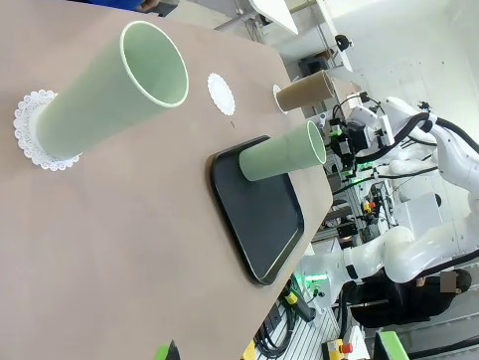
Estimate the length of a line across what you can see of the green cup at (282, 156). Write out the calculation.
True span ≈ 7.1 cm
Edge pixels: (274, 137), (289, 171)
Span in pixels = √((289 - 274)² + (171 - 137)²) = 37 px
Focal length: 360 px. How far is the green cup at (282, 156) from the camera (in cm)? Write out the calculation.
Distance = focal length × true span / span in pixels = 360 × 7.1 / 37 = 69.1 cm
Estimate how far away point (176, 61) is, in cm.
30.4
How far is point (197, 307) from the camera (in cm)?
48.9
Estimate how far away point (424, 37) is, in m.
4.210
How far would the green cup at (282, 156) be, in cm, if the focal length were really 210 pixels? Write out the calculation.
Distance = focal length × true span / span in pixels = 210 × 7.1 / 37 = 40.3 cm
